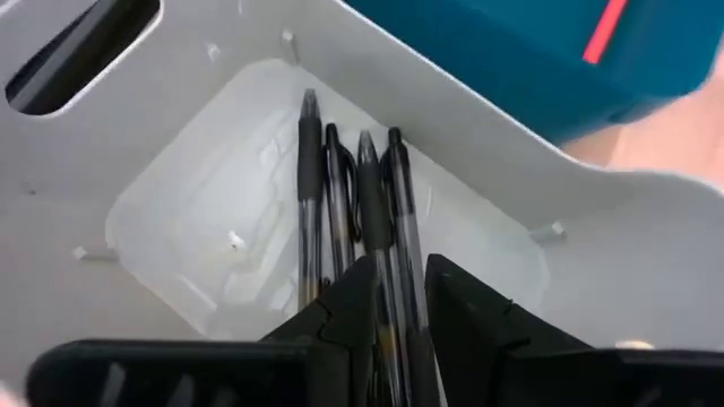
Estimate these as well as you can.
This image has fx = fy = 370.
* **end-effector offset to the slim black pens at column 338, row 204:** left 2 cm, then up 0 cm, then forward 5 cm
